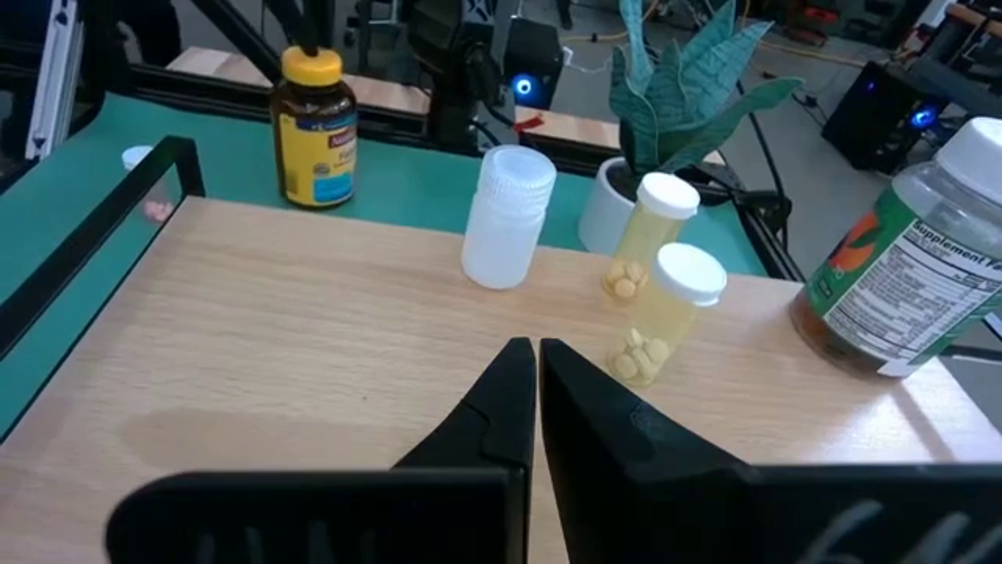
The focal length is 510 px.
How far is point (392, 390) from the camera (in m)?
0.192
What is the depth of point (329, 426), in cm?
17.6
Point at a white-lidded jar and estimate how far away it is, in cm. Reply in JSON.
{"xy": [517, 180], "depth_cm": 20.6}
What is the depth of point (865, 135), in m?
2.857
